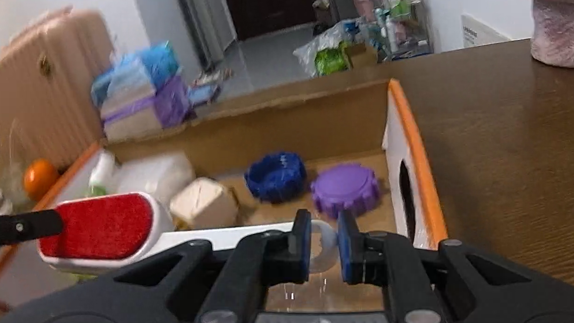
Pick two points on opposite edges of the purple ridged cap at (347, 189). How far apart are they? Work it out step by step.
Real span ≈ 5.3 cm
Endpoints: (311, 194), (379, 185)
Span in the image = √((379 − 311)² + (194 − 185)²) = 69 px
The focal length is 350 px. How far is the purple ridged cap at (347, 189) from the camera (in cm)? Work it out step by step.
Distance from the camera = focal length × real span / span in the image = 350 × 5.3 / 69 = 26.9 cm
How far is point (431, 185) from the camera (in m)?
0.165
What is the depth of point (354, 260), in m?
0.092
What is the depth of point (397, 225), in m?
0.233
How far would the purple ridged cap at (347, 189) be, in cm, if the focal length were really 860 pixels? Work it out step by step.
Distance from the camera = focal length × real span / span in the image = 860 × 5.3 / 69 = 66.1 cm
